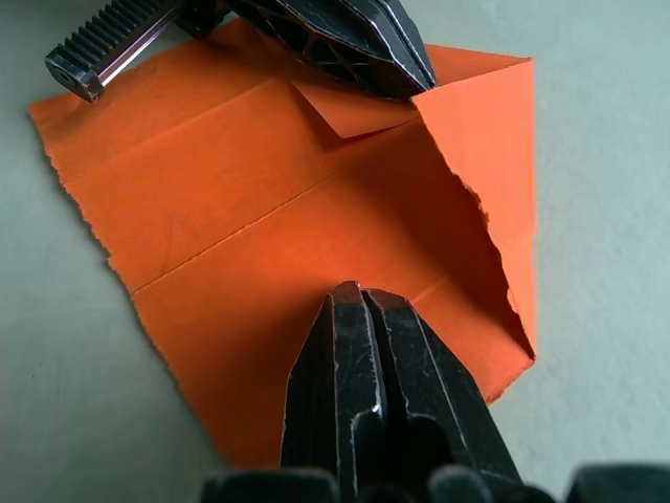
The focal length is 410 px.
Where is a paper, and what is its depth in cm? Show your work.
Pixel: (241, 183)
Edge pixels: (123, 282), (533, 159)
Size in pixels = sqrt((533 - 123)**2 + (282 - 159)**2) = 428 px
True size ~ 12.6 cm
Distance from the camera = focal length * true size / size in pixels = 410 * 12.6 / 428 = 12.1 cm
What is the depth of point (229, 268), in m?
0.110
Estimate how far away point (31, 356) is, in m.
0.101
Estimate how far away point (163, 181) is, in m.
0.121
